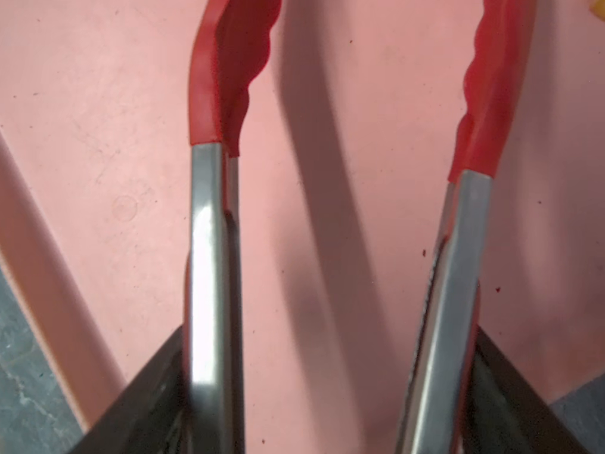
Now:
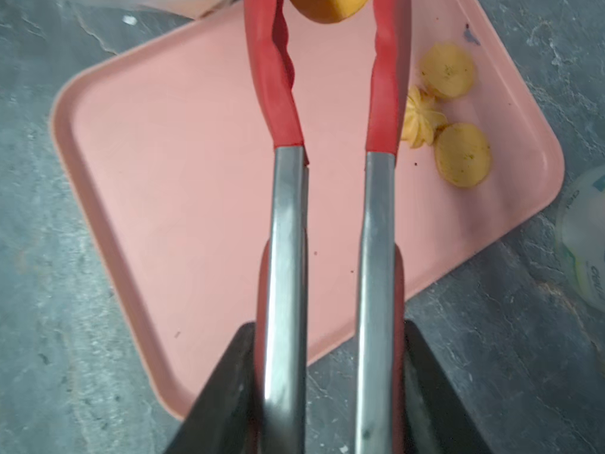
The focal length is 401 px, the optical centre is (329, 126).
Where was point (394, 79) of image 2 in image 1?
moved
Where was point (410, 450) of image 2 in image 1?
on the gripper
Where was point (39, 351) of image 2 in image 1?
out of view
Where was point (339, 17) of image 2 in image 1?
moved
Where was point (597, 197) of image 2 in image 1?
out of view
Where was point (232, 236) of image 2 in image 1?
[258, 219]
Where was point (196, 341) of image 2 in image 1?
hidden
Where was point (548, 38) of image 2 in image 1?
out of view
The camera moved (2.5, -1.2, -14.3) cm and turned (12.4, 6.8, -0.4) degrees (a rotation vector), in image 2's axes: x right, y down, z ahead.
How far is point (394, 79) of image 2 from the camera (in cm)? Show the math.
Same point in image 1: it moved, so can't triangulate
Depth ~ 9.1 cm
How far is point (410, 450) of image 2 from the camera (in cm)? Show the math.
Same point in image 1: it moves with the camera, so can't triangulate
Depth ~ 6.3 cm
